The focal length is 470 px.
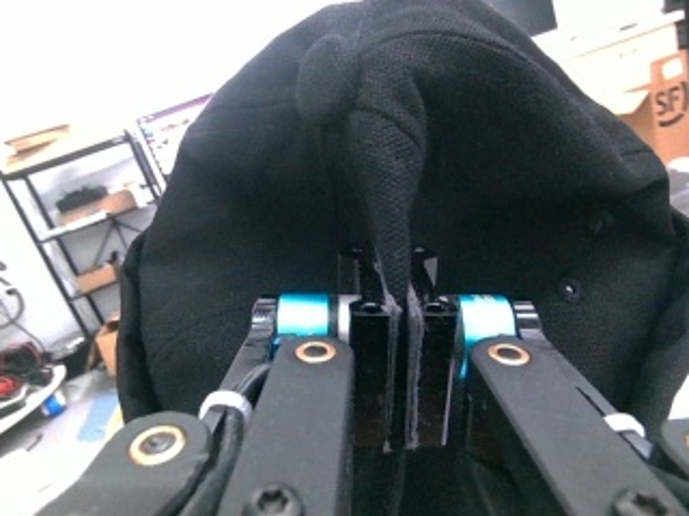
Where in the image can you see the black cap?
(420, 205)

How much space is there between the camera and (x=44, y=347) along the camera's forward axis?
285.4 cm

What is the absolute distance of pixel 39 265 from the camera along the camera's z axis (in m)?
2.843

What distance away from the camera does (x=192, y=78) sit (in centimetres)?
289.7

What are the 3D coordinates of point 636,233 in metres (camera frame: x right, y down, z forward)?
(0.077, -0.007, 0.124)

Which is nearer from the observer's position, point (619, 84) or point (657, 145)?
point (657, 145)

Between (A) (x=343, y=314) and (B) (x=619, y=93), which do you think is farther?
(B) (x=619, y=93)

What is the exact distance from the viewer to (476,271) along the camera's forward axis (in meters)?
0.125

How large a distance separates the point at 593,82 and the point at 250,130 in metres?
3.337

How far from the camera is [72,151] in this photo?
105.40 inches

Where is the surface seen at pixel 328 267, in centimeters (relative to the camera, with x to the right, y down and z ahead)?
(-0.4, 0.2, 11.9)

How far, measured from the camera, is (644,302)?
0.405ft

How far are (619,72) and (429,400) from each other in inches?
137.79

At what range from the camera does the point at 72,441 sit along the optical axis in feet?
6.817

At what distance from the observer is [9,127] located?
106.12 inches

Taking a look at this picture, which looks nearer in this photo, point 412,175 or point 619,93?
point 412,175

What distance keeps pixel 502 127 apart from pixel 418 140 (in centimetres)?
2.2

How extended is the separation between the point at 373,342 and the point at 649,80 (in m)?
3.321
